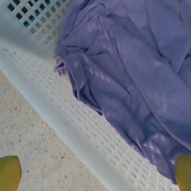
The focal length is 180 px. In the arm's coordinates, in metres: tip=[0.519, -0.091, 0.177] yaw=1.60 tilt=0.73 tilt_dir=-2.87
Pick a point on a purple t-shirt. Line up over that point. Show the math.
Purple t-shirt: at (155, 63)
Going straight down, the gripper lands at: (114, 155)
Offset right in the image ≈ 0.047 m
Offset up in the image ≈ 0.104 m
Image right, in the arm's axes = (cos(yaw), sin(yaw)) = (cos(1.60), sin(1.60)) = (-0.029, 1.000)
Image up, in the arm's axes = (-sin(yaw), cos(yaw)) = (-1.000, -0.029)
Move = offset right × image right + offset up × image up = 0.047 × (-0.029, 1.000) + 0.104 × (-1.000, -0.029) = (-0.105, 0.044) m
New position = tip + move = (0.519, -0.091) + (-0.105, 0.044) = (0.414, -0.047) m
Length of the move = √((-0.105)² + 0.044²) = 0.114 m
Lined up to begin with (within 0.02 m)? 0.114 ≥ 0.02, so no
